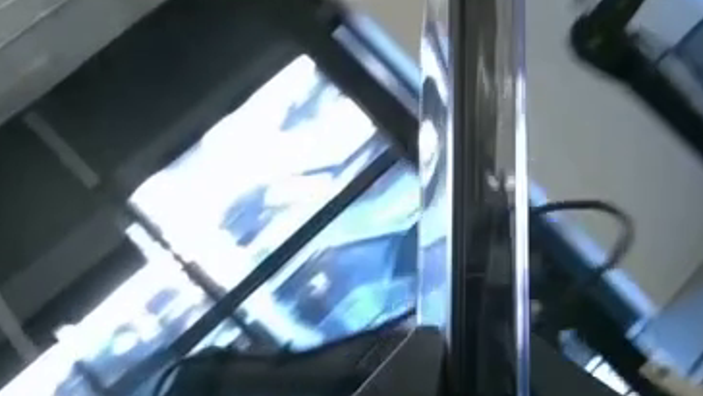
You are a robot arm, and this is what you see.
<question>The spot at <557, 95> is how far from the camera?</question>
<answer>3.12 m.</answer>
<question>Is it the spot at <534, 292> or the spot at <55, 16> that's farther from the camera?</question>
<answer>Farther: the spot at <55, 16></answer>
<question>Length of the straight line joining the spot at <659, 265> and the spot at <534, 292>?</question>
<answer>About 2.81 m.</answer>
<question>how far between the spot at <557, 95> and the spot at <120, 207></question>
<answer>That's roughly 2.28 m.</answer>
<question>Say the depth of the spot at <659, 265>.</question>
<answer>The camera is 3.05 m from the spot at <659, 265>.</answer>
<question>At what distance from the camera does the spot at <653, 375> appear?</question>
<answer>That's 0.59 m.</answer>
